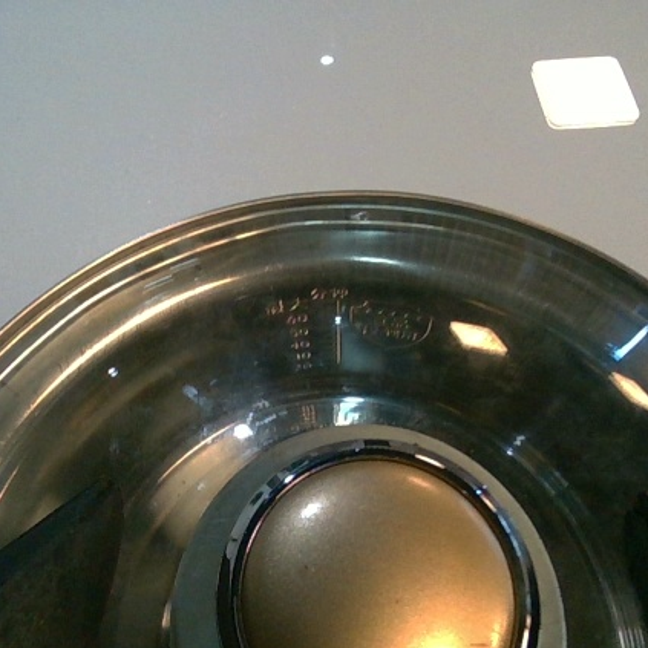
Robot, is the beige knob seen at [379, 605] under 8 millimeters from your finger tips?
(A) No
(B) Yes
A

